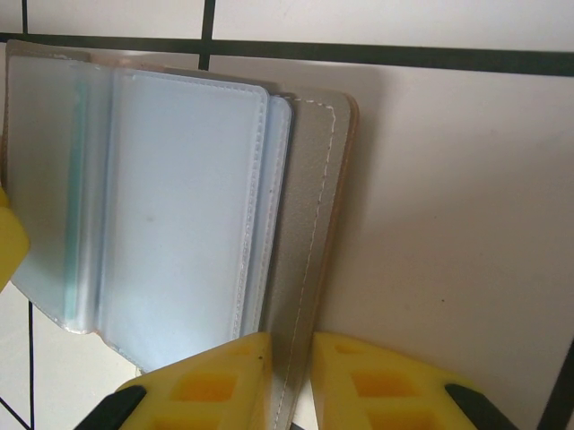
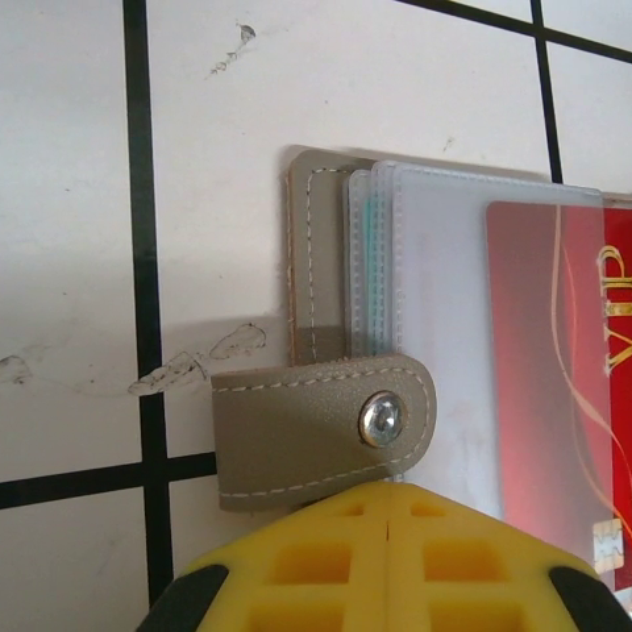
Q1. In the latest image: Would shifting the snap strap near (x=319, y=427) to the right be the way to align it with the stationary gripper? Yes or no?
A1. yes

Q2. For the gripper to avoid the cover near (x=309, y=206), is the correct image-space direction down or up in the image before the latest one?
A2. down

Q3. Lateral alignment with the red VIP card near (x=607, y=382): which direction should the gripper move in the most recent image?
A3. right

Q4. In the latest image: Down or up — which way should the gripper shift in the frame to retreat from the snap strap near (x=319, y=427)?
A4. down

